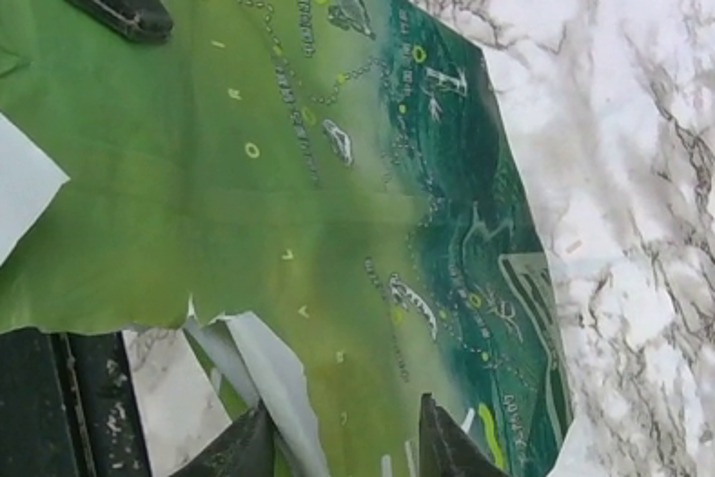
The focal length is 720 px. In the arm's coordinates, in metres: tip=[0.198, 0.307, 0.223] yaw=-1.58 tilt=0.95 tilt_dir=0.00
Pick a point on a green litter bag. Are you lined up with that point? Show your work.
Green litter bag: pixel (291, 173)
Where the gripper would land if it went straight down: (347, 419)
Gap right in the picture ≈ -0.013 m
Gap up in the picture ≈ 0.058 m
Picture right, in the arm's axes = (cos(yaw), sin(yaw)) = (cos(-1.58), sin(-1.58)) = (-0.009, -1.000)
Picture up, in the arm's axes = (-sin(yaw), cos(yaw)) = (1.000, -0.009)
Move = gap right * picture right + gap up * picture up = -0.013 * (-0.009, -1.000) + 0.058 * (1.000, -0.009) = (0.058, 0.012) m
Goal = tip + move = (0.198, 0.307) + (0.058, 0.012) = (0.256, 0.319) m
Length of the move = sqrt(0.058^2 + 0.012^2) = 0.059 m
Lined up (within 0.02 m)? 0.059 >= 0.02, so no
